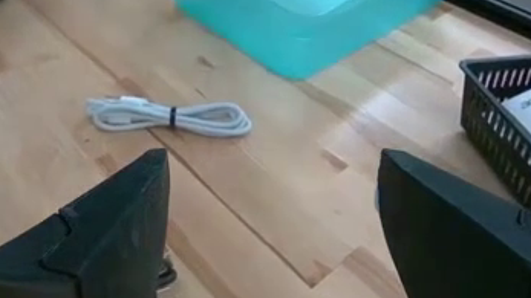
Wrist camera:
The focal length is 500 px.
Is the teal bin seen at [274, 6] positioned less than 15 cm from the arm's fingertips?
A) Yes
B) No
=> B)
